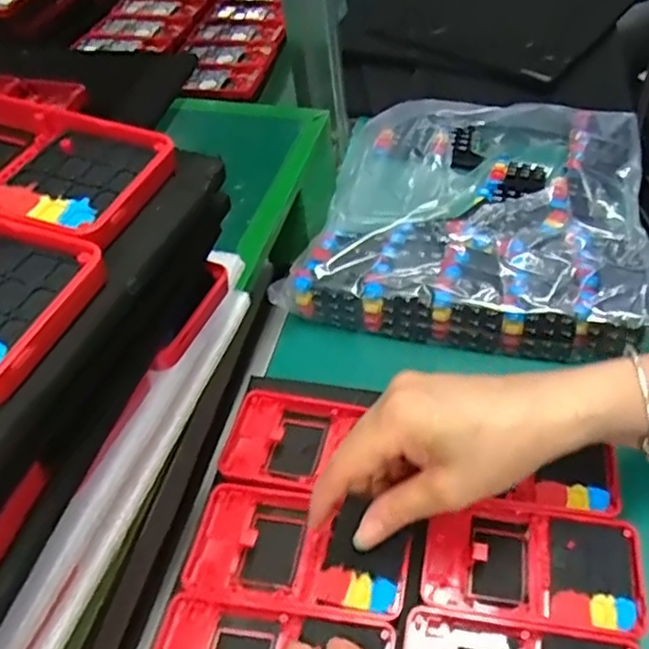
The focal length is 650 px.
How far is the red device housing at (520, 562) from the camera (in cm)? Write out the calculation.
Edges: (423, 553), (644, 588)
Physical size ≈ 12.6 cm
Size in pixels = √((644 - 423)² + (588 - 553)²) = 224 px
Distance = focal length · physical size / size in pixels = 650 · 12.6 / 224 = 36.6 cm
